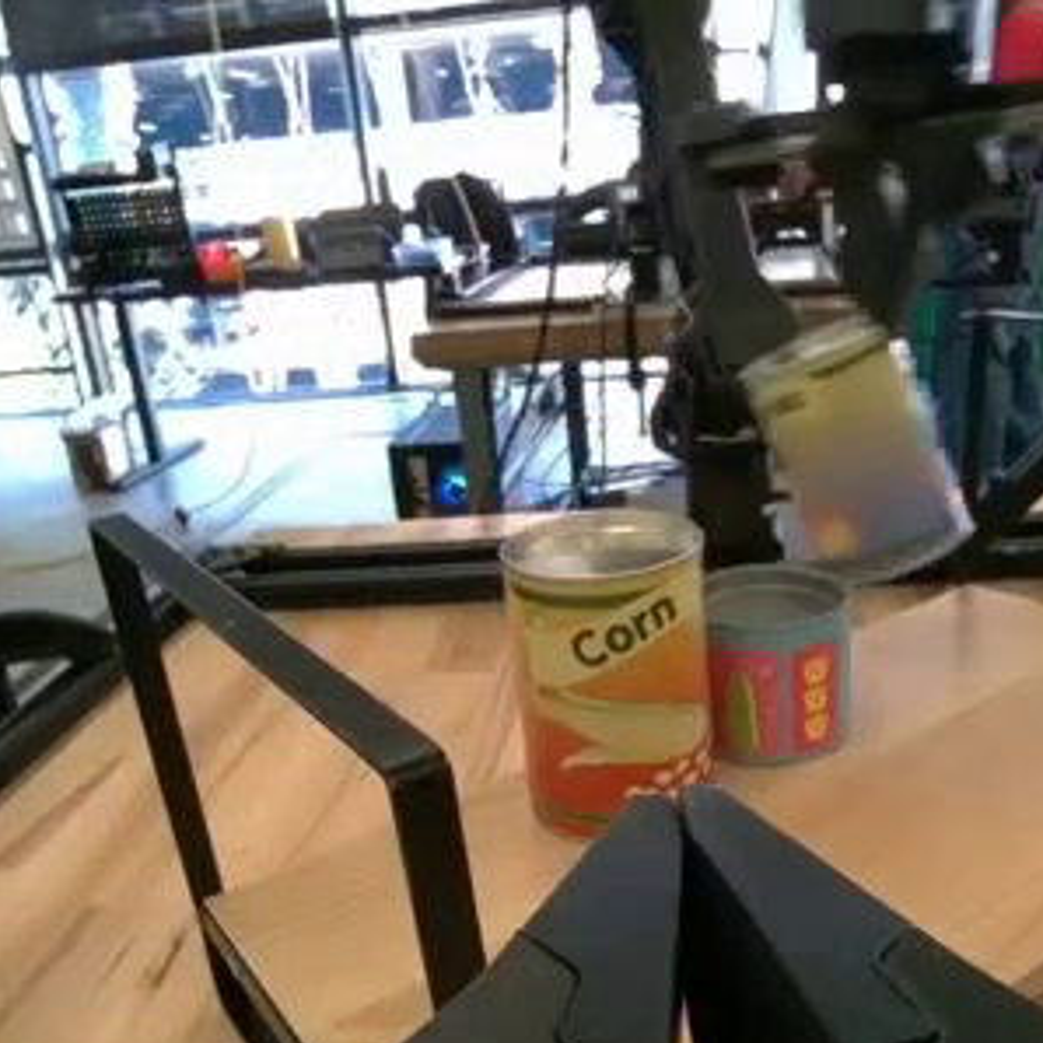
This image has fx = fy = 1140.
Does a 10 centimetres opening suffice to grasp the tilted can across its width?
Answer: yes
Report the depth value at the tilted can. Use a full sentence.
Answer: In this image, the depth of the tilted can is roughly 46.5 centimetres.
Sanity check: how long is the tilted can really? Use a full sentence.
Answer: In real life, the tilted can is about 10.9 centimetres long.
